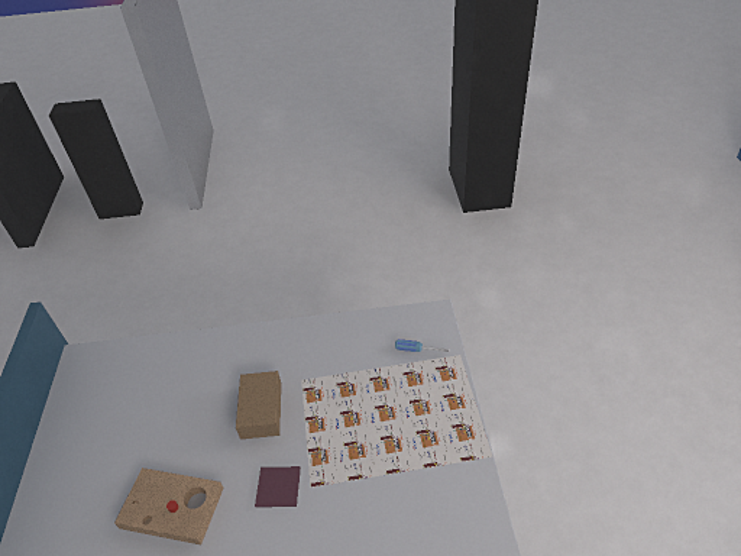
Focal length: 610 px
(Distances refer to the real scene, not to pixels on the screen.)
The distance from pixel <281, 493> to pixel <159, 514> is 18.5 centimetres.
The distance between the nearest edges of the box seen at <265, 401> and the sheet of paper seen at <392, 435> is 3.7 centimetres.
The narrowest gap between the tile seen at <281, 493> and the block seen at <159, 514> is 5.6 centimetres.
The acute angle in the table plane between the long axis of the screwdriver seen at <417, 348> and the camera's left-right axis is 11°.
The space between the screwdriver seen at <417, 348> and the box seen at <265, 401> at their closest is 22.0 centimetres.
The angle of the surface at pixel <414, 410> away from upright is 90°.
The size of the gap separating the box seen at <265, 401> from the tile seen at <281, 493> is 5.7 centimetres.
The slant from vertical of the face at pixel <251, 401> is 90°.
